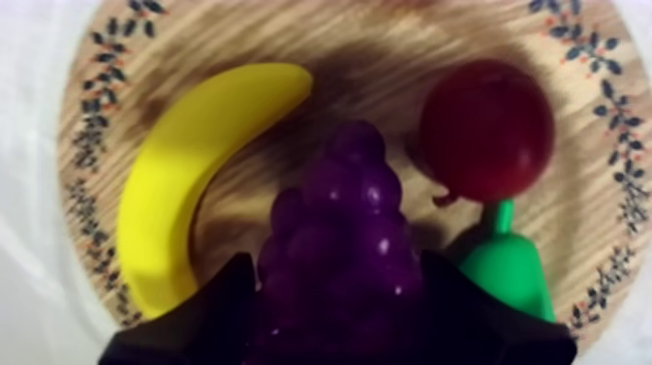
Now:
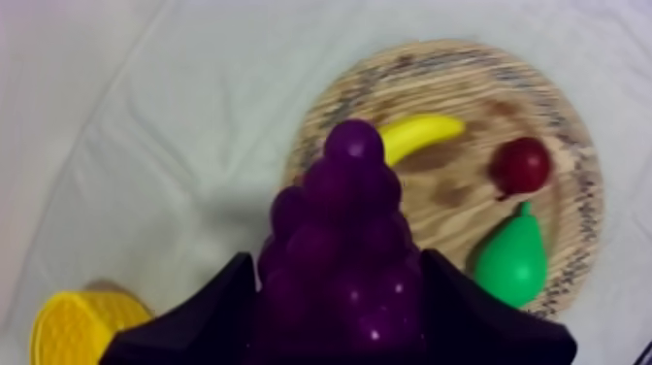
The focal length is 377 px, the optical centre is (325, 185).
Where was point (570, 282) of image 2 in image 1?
[604, 303]
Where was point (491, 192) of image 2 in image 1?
[424, 188]
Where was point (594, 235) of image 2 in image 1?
[643, 218]
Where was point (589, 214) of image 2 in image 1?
[635, 182]
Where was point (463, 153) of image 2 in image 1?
hidden
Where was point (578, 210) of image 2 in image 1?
[615, 179]
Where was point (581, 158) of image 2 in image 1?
[611, 72]
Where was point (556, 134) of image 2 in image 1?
[551, 26]
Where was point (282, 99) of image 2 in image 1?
[35, 128]
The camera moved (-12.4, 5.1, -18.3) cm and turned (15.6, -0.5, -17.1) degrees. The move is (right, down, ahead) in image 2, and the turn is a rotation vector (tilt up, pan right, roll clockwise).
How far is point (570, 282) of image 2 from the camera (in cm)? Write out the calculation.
Match in image 1: (604, 303)
Lens distortion: too large to triangulate
Depth by eye ≈ 31.3 cm
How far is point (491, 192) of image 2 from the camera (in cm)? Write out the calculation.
Match in image 1: (424, 188)
Lens distortion: too large to triangulate
Depth by eye ≈ 33.7 cm
